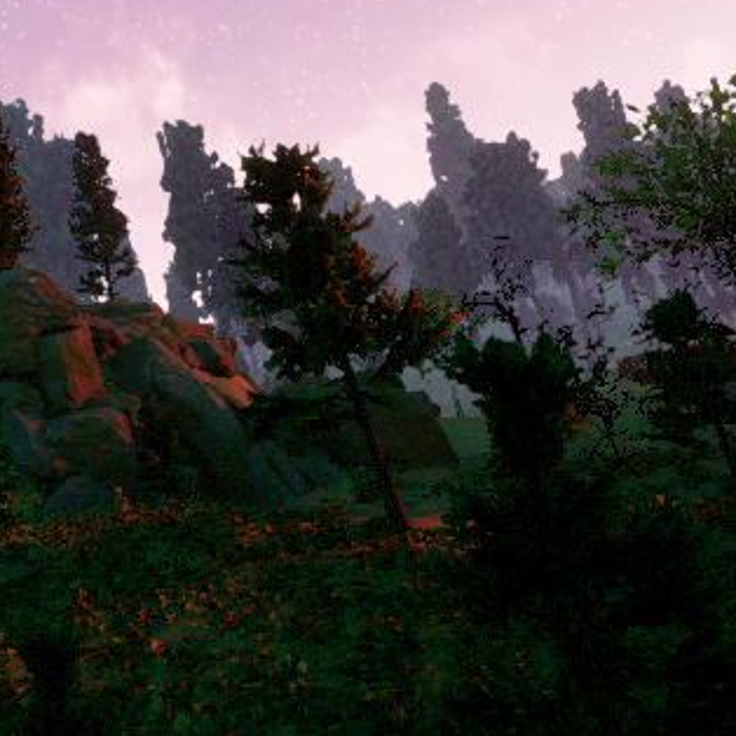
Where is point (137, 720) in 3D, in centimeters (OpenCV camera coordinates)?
(-390, 567, 1299)

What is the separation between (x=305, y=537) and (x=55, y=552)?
22.2ft

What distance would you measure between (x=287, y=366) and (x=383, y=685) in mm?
9912

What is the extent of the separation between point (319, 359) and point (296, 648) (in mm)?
7402

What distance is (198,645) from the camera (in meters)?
15.7

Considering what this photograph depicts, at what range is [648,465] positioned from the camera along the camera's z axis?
33129 mm

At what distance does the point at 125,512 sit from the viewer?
23.6 m

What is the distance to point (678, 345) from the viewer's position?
2352 cm

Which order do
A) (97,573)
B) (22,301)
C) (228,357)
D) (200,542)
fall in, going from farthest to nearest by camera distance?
(228,357), (22,301), (200,542), (97,573)

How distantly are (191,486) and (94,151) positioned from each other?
121ft

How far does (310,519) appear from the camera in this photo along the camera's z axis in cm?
2438

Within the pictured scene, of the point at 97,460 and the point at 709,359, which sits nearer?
the point at 709,359

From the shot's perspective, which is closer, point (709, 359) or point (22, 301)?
point (709, 359)

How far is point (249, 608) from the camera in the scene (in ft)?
56.4

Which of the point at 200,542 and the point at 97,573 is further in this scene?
the point at 200,542

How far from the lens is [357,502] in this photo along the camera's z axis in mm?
28664

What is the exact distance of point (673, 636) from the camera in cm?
1697

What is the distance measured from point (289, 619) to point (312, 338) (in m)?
6.92

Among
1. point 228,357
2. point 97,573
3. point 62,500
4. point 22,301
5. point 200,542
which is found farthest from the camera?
point 228,357

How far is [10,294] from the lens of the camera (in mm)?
29754

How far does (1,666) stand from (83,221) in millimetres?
45568

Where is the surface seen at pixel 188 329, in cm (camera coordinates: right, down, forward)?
(-1258, -274, 5112)

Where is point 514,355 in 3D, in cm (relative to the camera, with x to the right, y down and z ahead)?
(139, -20, 812)
